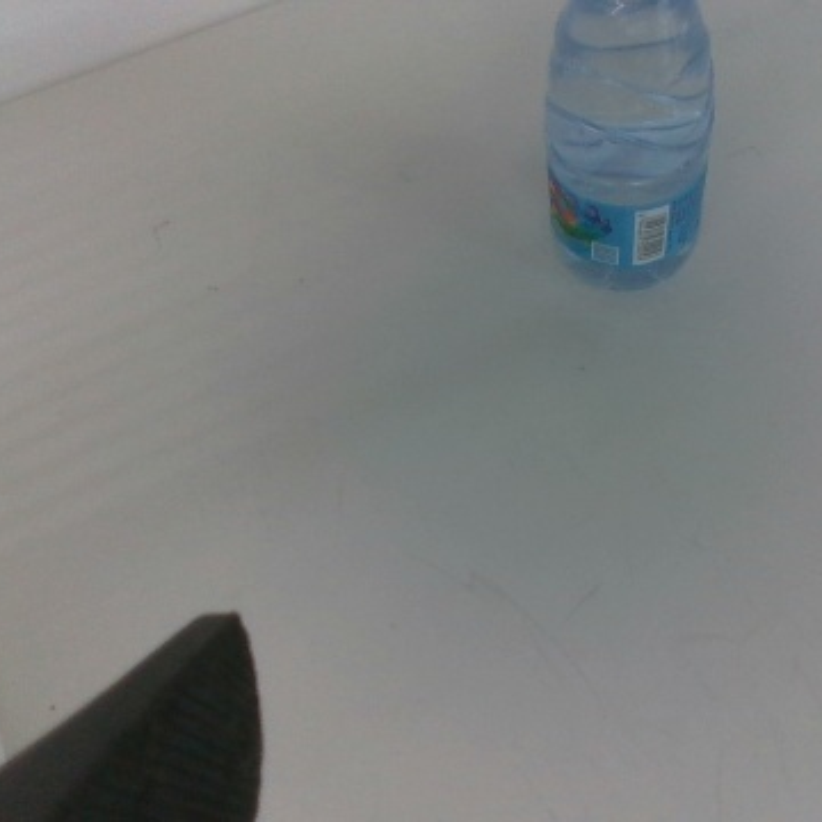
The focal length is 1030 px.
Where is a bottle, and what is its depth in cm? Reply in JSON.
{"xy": [631, 138], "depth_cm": 37.4}
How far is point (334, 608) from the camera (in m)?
0.39
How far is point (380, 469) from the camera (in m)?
0.42
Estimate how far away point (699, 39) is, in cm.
37.3
